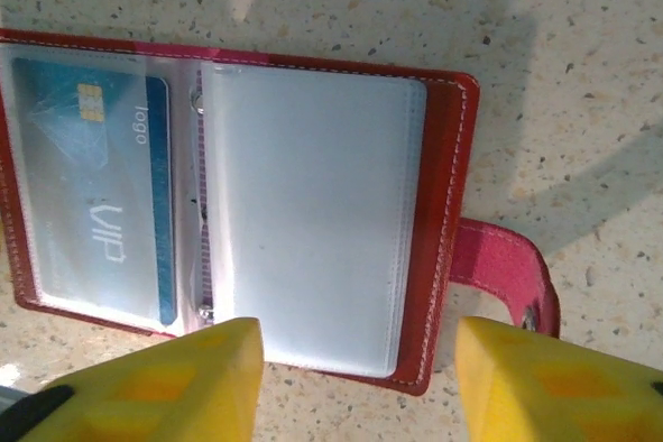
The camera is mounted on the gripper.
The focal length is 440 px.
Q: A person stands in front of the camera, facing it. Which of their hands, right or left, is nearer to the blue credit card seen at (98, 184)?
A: right
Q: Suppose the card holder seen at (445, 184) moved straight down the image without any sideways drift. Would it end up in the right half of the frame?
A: yes
